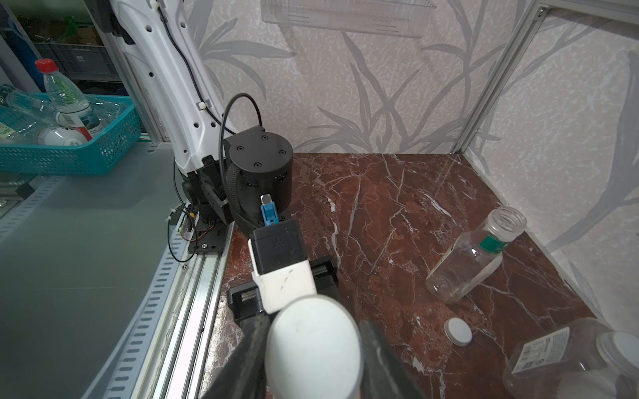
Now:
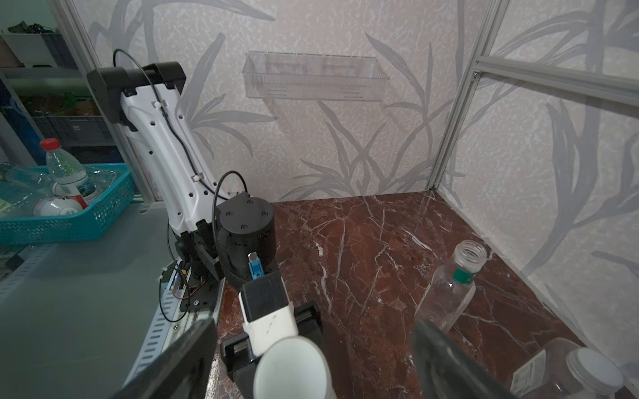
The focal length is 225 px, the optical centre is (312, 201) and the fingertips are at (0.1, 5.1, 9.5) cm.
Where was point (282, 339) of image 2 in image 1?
[302, 298]
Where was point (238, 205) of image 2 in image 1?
[251, 140]
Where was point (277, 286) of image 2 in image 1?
[295, 235]
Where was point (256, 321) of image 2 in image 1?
[268, 273]
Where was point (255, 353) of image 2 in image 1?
[268, 308]
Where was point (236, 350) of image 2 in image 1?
[244, 299]
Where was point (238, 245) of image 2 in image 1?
[250, 186]
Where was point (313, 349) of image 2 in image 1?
[343, 314]
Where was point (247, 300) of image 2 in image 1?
[258, 249]
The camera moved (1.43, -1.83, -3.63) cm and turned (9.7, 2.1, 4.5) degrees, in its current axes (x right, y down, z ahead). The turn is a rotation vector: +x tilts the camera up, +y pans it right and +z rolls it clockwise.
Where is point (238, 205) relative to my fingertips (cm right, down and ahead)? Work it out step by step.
Same point in image 1: (251, 140)
Lens distortion: small, but non-square pixels can throw off triangulation
Depth ≈ 25.2 cm
Right of the camera = (x − centre x) × depth / focal length = (238 − 312) × 25.2 / 225 = -8.3 cm
Down from the camera = (y − centre y) × depth / focal length = (205 − 201) × 25.2 / 225 = 0.4 cm
From the fingertips = (right, down, depth) − fingertips = (-8.3, 0.4, 25.2) − (0.1, 5.1, 9.5) = (-8.4, -4.7, 15.7) cm
Would closing now pinch that exact spot? no
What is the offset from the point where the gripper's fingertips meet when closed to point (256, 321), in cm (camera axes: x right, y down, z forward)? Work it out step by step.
Same point in image 1: (268, 273)
Lens distortion: small
Without the rotation = (268, 273) rotated by (-9.7, -2.1, -4.5) degrees = (264, 323)
Parallax in x = 264 − 256 = 8 px, too small to triangulate
Depth ≈ 15.4 cm
Right of the camera ≈ -3.9 cm
Down from the camera ≈ 7.7 cm
From the fingertips = (right, down, depth) − fingertips = (-3.9, 7.7, 15.4) − (0.1, 5.1, 9.5) = (-4.0, 2.6, 5.9) cm
Would closing now pinch that exact spot? no
